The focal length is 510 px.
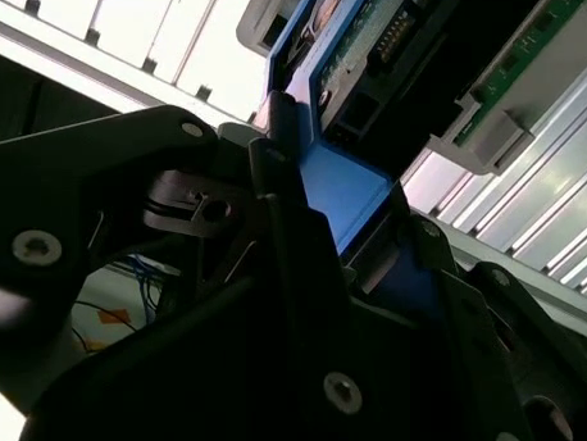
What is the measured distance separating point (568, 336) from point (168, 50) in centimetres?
29.0

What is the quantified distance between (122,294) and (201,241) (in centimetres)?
134.5

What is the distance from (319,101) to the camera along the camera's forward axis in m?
0.142

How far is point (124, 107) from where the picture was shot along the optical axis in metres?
0.346

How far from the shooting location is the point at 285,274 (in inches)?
3.15

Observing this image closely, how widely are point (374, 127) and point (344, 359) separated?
7.0cm

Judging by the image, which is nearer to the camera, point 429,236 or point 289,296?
point 289,296

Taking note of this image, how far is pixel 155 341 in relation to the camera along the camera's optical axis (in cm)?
6.9

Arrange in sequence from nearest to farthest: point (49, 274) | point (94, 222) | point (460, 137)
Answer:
point (49, 274) → point (94, 222) → point (460, 137)

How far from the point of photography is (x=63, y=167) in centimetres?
8.3

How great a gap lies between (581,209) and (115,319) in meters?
1.282

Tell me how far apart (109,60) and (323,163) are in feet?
0.841

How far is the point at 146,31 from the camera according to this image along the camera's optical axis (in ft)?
1.039

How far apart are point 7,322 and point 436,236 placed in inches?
3.63

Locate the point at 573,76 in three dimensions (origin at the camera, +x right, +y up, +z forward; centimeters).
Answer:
(18.3, 9.4, 32.6)

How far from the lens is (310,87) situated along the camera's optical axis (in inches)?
5.96

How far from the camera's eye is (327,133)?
0.128 metres

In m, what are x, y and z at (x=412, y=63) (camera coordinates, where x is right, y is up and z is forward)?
(0.028, 0.037, 0.118)

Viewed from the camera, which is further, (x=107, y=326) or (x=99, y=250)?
(x=107, y=326)

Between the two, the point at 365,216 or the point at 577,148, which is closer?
the point at 365,216

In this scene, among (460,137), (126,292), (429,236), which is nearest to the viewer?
(429,236)

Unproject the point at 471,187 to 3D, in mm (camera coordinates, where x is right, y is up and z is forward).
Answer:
(134, 25, 385)

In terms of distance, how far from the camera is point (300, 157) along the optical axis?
0.129m
